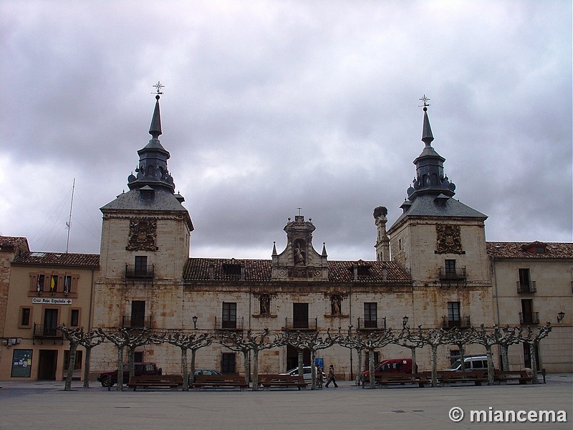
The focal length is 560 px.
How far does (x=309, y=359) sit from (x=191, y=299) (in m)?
9.64

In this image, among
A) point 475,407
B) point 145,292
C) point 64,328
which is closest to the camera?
point 475,407

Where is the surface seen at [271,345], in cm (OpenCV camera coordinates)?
(-88, 744, 3228)

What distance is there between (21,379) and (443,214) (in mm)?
32209

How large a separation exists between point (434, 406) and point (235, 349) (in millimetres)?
19485

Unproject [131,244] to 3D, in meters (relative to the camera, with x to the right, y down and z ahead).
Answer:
(-11.24, 2.15, 40.91)

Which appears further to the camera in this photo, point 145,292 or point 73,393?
point 145,292

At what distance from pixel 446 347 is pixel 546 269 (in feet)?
32.8

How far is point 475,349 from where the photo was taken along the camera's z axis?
41.2 m

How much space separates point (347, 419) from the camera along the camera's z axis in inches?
631

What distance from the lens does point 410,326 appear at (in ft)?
134

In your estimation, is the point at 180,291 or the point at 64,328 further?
the point at 180,291

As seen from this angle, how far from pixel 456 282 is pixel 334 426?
29.6m

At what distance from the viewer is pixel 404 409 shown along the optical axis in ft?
60.7

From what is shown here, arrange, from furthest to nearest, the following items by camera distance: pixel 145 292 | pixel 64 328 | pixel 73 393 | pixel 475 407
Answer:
pixel 145 292 > pixel 64 328 > pixel 73 393 > pixel 475 407

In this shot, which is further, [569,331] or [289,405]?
[569,331]

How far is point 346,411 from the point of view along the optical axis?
18.4 m

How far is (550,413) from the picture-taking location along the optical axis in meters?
16.3

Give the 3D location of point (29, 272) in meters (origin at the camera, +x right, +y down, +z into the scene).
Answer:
(-17.82, 4.00, 39.16)

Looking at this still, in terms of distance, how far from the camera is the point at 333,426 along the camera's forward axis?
48.2 feet

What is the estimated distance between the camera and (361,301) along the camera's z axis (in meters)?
41.2

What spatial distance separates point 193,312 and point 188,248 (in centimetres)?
718

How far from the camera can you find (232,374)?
39.2m
